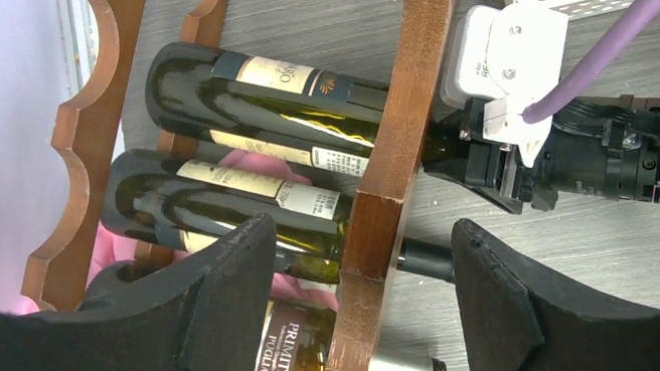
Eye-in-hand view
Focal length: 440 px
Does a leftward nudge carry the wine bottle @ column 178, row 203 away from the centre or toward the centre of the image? away from the centre
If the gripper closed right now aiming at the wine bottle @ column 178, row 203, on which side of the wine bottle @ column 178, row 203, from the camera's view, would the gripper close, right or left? right
